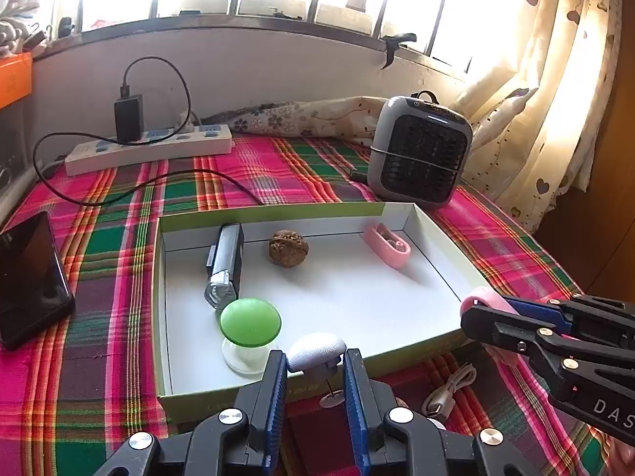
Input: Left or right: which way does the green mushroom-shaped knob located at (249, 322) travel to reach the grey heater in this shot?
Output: Right
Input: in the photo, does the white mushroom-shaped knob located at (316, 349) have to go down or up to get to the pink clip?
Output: Up
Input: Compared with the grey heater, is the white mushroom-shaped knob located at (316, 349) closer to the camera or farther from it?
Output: Closer
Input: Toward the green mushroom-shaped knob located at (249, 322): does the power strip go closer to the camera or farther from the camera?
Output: Closer
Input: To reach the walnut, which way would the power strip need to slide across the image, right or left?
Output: Right
